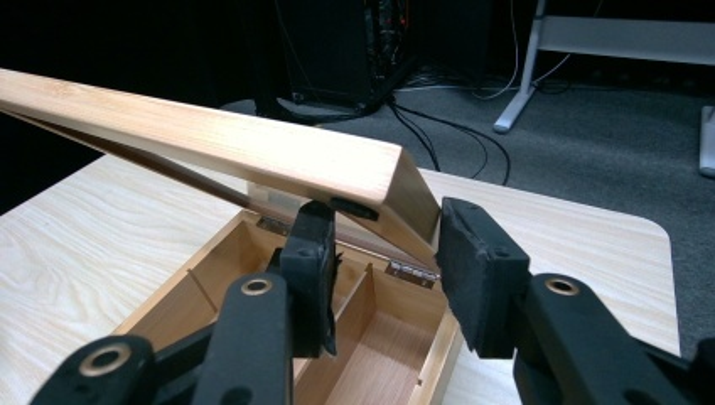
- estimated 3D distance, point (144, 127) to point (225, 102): 1908 millimeters
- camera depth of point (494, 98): 1866 millimeters
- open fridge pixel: not in view
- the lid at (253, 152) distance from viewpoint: 84 millimeters
